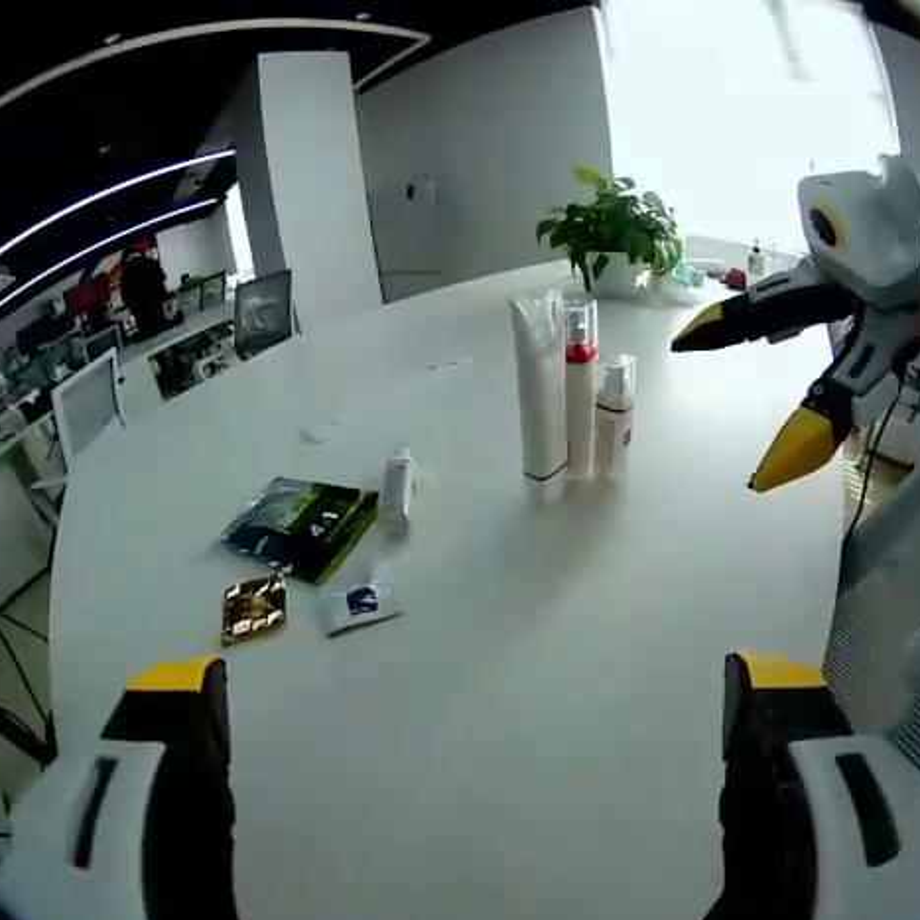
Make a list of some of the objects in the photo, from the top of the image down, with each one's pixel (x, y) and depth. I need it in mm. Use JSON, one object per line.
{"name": "green potted plant", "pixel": [621, 233], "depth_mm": 859}
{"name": "white squeeze tube", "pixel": [578, 314], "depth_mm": 312}
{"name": "gray mesh chair", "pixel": [264, 318], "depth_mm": 1850}
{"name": "white squeeze tube", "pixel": [536, 329], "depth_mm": 274}
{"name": "small white tube", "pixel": [398, 481], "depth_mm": 368}
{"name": "black green packet", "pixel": [304, 530], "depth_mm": 363}
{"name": "small white packet", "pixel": [365, 603], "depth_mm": 292}
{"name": "gold foil packet", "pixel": [251, 607], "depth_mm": 292}

